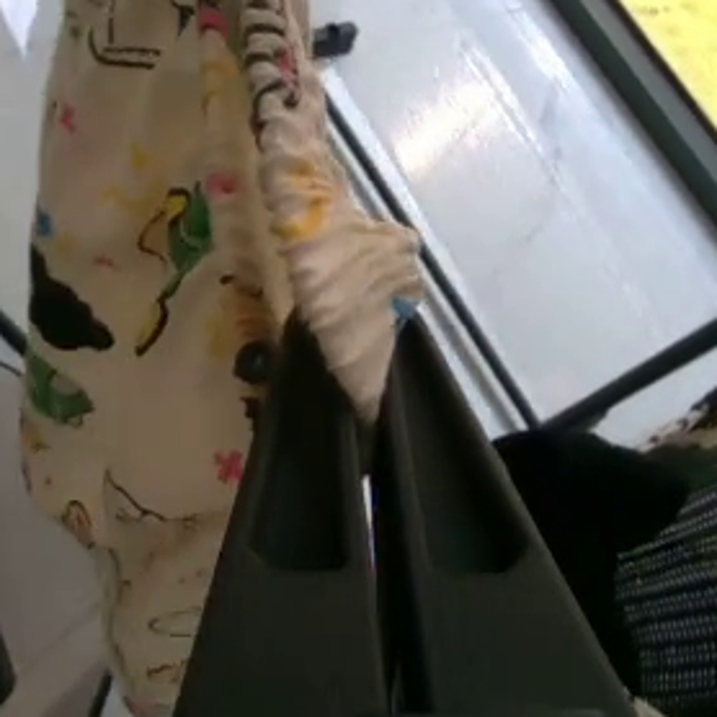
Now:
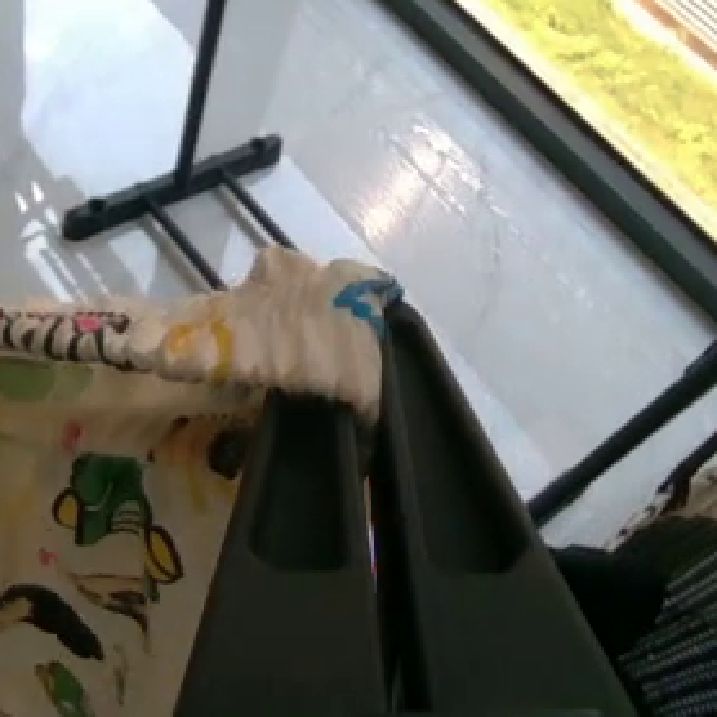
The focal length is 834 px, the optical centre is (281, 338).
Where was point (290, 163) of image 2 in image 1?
[361, 56]
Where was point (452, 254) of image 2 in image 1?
[510, 172]
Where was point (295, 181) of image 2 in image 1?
[364, 75]
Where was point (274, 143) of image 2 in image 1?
[349, 31]
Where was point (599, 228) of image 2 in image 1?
[658, 171]
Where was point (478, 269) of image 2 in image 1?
[533, 191]
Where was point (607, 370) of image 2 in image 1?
[642, 309]
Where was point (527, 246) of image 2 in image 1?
[584, 176]
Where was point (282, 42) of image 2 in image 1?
out of view
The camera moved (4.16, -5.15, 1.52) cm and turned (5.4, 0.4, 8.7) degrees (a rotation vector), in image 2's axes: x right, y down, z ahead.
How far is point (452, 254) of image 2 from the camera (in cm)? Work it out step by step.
In image 1: (510, 172)
Lens distortion: small
With the camera's turn undone = (510, 172) rotated by (-5.4, -0.4, -8.7) degrees = (479, 221)
Shift in y = 221 - 254 = -33 px
Pixels from centre = 221 - 338 = -117 px
Depth = (focal length * move down - pixels from centre * move ahead) / shift = (834 * (-5.15) - (-117) * 1.52) / (-33) = (-4295.1 - (-177.84)) / (-33) = -4117.26 / (-33) = 124.8 cm
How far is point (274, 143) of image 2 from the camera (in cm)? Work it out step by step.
In image 1: (349, 31)
Lens distortion: small
With the camera's turn undone = (349, 31) rotated by (-5.4, -0.4, -8.7) degrees = (301, 111)
Shift in y = 111 - 143 = -32 px
Pixels from centre = 111 - 338 = -227 px
Depth = (focal length * move down - pixels from centre * move ahead) / shift = (834 * (-5.15) - (-227) * 1.52) / (-32) = (-4295.1 - (-345.04)) / (-32) = -3950.06 / (-32) = 123.4 cm
